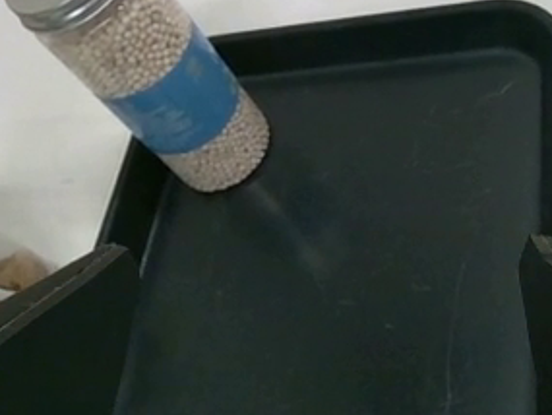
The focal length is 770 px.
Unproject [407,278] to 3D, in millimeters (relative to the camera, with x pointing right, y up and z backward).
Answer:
(61, -33, -353)

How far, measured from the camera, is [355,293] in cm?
36.1

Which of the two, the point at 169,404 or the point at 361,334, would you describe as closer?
the point at 361,334

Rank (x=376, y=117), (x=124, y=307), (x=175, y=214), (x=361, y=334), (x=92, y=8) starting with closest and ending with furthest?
(x=124, y=307), (x=92, y=8), (x=361, y=334), (x=376, y=117), (x=175, y=214)

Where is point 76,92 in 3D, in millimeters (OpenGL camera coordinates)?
(-133, 78, -523)

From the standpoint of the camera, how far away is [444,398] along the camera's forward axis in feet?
1.05

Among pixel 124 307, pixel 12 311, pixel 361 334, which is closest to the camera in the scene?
pixel 12 311

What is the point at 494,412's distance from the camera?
1.012 ft

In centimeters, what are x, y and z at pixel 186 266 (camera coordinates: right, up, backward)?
(-4.6, -3.1, -41.2)

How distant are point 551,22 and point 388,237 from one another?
13.2 cm

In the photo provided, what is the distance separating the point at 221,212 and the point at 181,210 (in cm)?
2.7

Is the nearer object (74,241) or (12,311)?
(12,311)

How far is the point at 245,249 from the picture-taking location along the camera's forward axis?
401 mm

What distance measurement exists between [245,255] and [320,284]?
4.8 cm

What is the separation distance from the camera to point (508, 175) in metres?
0.35

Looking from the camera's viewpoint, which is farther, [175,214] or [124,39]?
[175,214]

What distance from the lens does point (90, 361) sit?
12.8 centimetres

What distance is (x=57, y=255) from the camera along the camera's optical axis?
45.7 centimetres

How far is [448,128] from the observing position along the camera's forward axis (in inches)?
15.01

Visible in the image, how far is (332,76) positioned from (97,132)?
0.525 feet

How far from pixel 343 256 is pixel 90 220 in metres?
0.17

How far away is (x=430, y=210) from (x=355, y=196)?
41 mm

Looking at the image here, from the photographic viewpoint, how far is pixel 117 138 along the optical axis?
0.48m
